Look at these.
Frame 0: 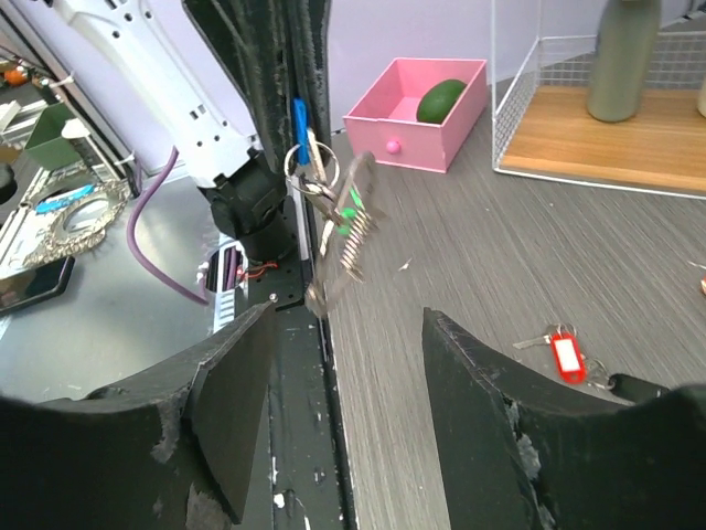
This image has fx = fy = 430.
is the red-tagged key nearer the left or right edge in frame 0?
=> right
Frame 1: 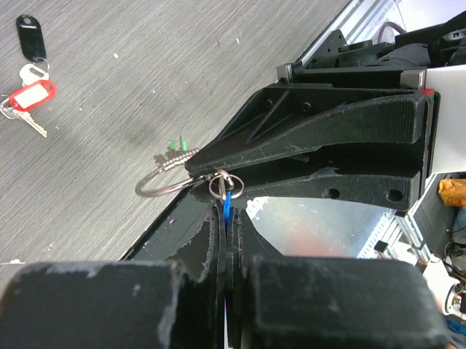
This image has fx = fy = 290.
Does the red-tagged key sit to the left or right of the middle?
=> left
